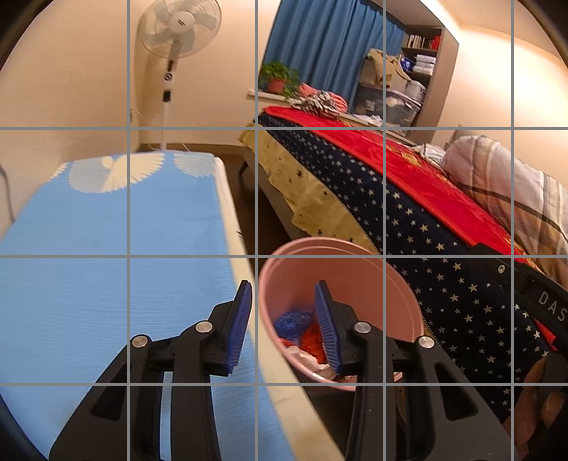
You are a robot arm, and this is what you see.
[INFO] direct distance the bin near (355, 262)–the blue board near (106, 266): 38.8cm
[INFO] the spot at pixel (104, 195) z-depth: 30.6cm
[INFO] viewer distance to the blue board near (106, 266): 20.3cm
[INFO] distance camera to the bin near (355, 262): 37.5cm
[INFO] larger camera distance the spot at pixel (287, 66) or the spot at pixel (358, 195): The spot at pixel (287, 66)
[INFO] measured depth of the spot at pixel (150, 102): 105.6cm
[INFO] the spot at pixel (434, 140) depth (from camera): 212.9cm
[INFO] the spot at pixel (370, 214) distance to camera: 38.4cm
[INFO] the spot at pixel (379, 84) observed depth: 174.4cm
